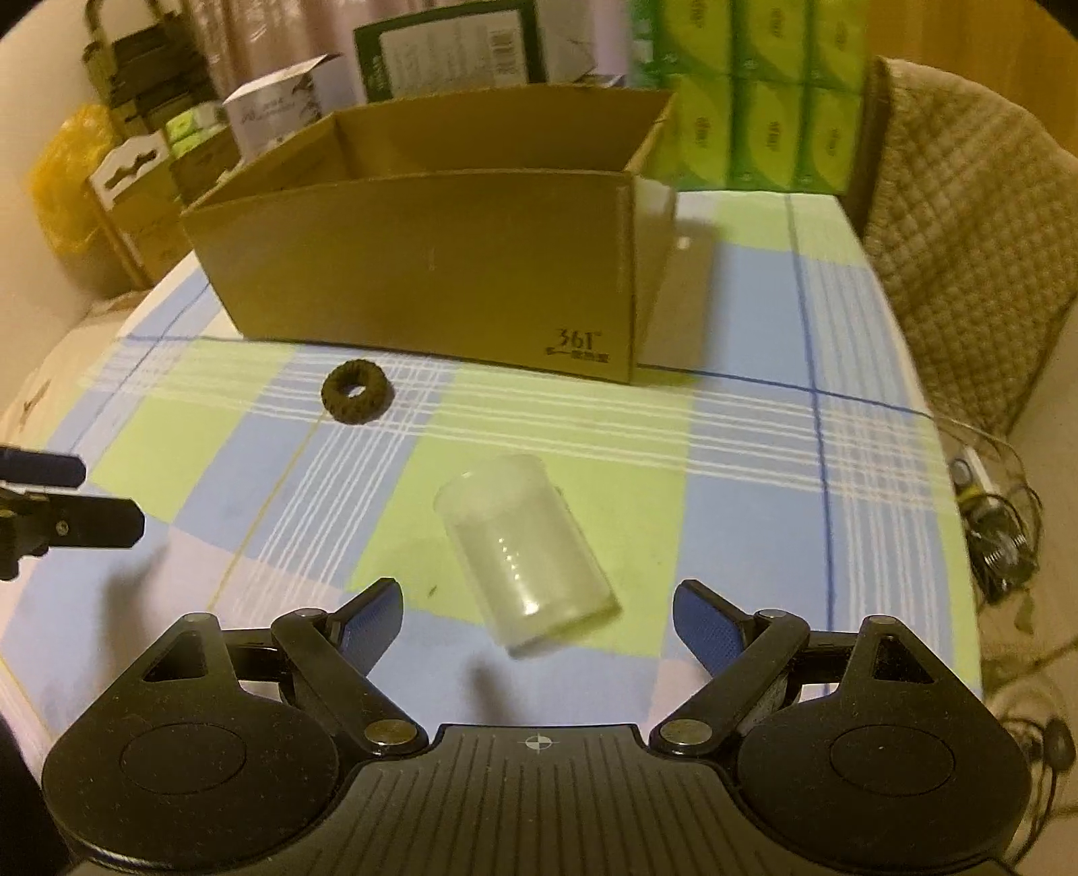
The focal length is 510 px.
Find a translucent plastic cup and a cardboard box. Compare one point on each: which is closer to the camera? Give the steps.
Translucent plastic cup: pixel (537, 579), depth ~ 20.0 cm
Cardboard box: pixel (514, 235), depth ~ 22.9 cm
Comparison: 20.0 < 22.9
Closer to the camera: translucent plastic cup
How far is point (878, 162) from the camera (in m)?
0.425
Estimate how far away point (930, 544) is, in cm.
20.5
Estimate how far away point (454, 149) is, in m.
0.396
